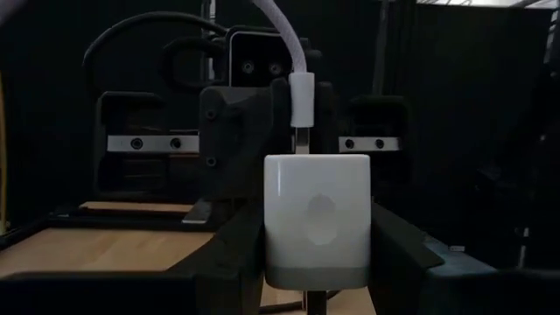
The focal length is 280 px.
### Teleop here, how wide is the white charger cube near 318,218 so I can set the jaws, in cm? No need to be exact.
3 cm

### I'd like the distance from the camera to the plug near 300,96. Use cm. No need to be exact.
10 cm

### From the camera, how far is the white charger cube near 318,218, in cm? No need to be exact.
8 cm

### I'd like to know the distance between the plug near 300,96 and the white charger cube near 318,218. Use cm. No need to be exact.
4 cm

